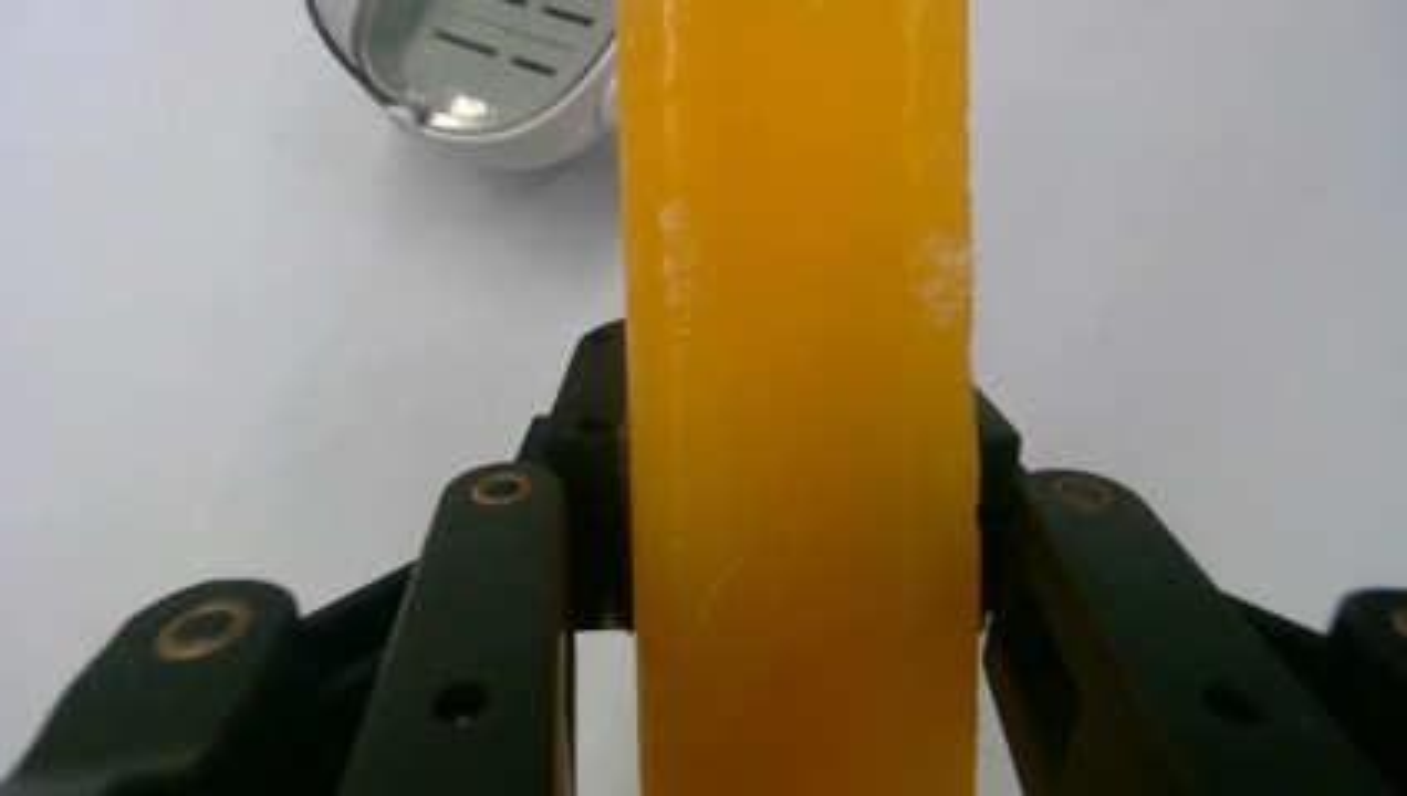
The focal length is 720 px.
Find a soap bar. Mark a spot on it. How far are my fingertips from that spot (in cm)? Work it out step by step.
Where the fingertips would meet: pixel (735, 367), depth ≈ 10.8 cm
Soap bar: pixel (794, 97), depth ≈ 7.1 cm
Forward = object depth - fingertip depth = 7.1 - 10.8 = -3.7 cm
Right of the fingertips ≈ 0.4 cm
Down from the fingertips ≈ -2.5 cm
Straight-line distance = √(forward² + right² + down²) = √((-3.7)² + 0.4² + (-2.5)²) = 4.5 cm
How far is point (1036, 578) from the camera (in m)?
0.071
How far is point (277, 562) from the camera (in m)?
0.221
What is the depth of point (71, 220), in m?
0.237
